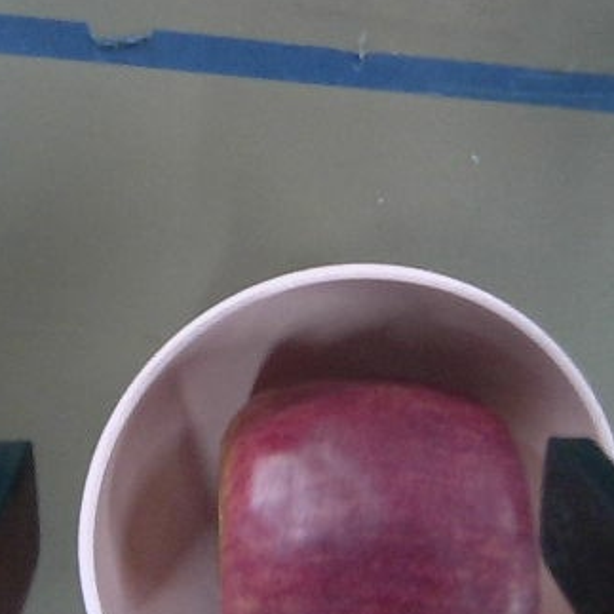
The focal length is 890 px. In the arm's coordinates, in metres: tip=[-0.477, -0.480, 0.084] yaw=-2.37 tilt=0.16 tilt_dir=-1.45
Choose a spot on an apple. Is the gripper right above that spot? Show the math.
Apple: pixel (383, 561)
Spot straight below the gripper: (262, 422)
Offset right in the picture ~ 0.022 m
Offset up in the picture ~ -0.024 m
Picture right, in the arm's axes = (cos(yaw), sin(yaw)) = (cos(-2.37), sin(-2.37)) = (-0.717, -0.697)
Picture up, in the arm's axes = (-sin(yaw), cos(yaw)) = (0.697, -0.717)
Move = offset right * picture right + offset up * picture up = 0.022 * (-0.717, -0.697) + (-0.024) * (0.697, -0.717) = (-0.033, 0.002) m
Target = tip + move = (-0.477, -0.480) + (-0.033, 0.002) = (-0.510, -0.478) m
Distance to move = sqrt((-0.033)**2 + 0.002**2) = 0.033 m
Lined up (within 0.02 m)? 0.033 >= 0.02, so no
